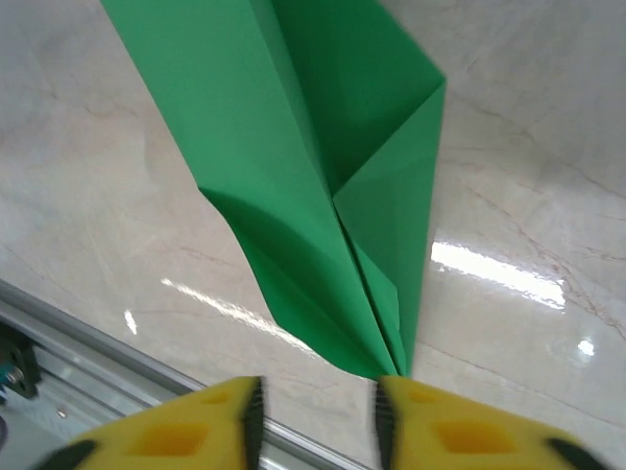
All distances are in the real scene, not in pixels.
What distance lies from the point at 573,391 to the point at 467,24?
135mm

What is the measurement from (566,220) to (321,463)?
188 mm

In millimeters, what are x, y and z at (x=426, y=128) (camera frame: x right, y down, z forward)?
(37, -34, 133)

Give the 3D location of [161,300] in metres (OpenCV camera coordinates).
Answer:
(-0.086, 0.037, 0.232)

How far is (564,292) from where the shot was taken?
0.457 ft

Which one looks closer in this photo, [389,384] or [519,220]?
[389,384]

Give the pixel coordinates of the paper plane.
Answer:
[296,146]

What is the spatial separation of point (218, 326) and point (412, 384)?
6.18 inches

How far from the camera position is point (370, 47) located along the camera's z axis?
0.434ft

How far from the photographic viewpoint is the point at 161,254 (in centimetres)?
21.5

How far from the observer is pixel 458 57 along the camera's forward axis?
0.124m

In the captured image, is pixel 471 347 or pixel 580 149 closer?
pixel 580 149

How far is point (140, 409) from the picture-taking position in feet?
0.949

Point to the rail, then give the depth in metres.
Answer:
[88,344], 0.287 metres

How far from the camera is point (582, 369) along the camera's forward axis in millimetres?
148

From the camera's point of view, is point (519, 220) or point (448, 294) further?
point (448, 294)

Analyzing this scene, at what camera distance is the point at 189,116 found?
0.529ft

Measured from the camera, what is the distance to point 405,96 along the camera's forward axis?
134 mm

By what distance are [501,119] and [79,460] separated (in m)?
0.133
